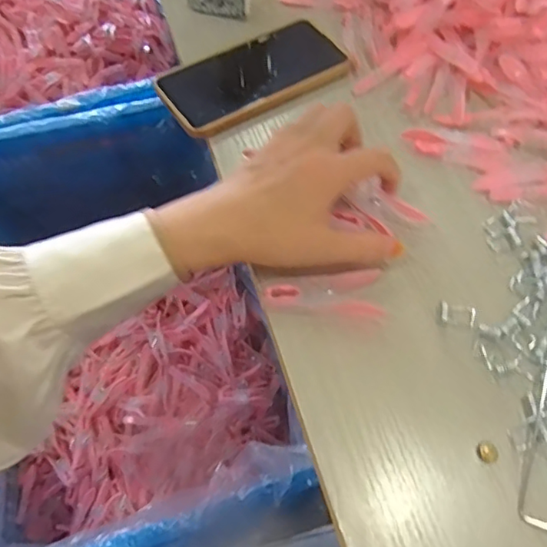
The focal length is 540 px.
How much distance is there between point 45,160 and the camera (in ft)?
3.061

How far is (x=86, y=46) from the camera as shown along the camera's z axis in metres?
0.989

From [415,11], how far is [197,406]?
60.1 centimetres

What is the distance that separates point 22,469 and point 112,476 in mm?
146

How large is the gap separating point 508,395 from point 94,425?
66.9 cm

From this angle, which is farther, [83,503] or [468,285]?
[83,503]

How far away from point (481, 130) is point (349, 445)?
0.278 meters

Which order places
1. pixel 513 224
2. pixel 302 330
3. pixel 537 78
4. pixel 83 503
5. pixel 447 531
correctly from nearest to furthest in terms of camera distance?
pixel 447 531 → pixel 302 330 → pixel 513 224 → pixel 537 78 → pixel 83 503

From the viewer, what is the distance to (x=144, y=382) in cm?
83.5

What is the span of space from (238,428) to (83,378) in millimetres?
249

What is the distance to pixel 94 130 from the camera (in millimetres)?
906

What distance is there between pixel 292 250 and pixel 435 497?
0.165 metres

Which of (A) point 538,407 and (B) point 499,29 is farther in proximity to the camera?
(B) point 499,29

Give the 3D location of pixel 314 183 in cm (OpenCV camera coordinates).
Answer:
(2.6, -5.6, 33.8)

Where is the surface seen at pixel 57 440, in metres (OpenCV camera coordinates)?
(-0.319, 0.247, 0.819)

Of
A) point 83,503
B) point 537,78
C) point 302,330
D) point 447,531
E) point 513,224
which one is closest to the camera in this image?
point 447,531

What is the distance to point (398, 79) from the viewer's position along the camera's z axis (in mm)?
453

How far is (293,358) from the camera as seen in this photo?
339mm

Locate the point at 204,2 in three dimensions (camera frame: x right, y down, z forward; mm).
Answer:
(-64, -253, 504)

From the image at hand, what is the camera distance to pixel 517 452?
12.23 inches

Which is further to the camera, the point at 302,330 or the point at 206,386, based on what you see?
the point at 206,386

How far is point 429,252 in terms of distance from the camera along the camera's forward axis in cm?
37.8

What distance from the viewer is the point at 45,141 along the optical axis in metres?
0.912
